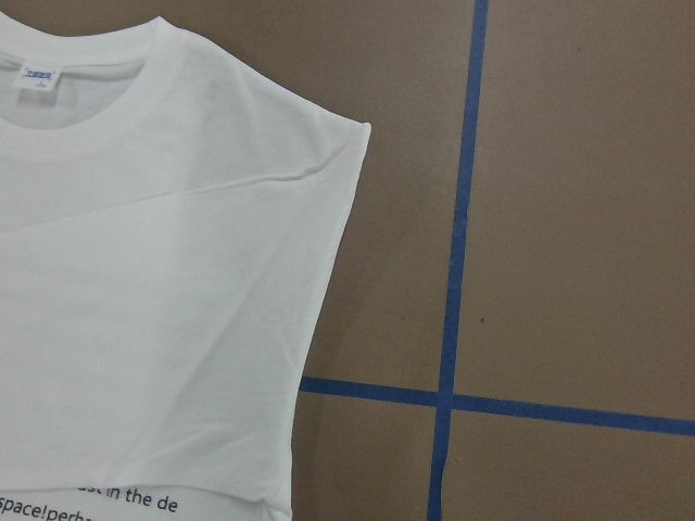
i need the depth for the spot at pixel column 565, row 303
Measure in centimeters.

Roughly 34.9 centimeters from the viewpoint.

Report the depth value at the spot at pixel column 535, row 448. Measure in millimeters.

Somewhere near 336 millimeters.

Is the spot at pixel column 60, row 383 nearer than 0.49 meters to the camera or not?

Yes.

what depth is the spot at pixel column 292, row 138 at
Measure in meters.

About 0.372 meters.

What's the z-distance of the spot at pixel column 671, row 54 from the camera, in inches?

Its depth is about 14.7 inches.

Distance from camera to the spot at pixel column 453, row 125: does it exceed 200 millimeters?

Yes.

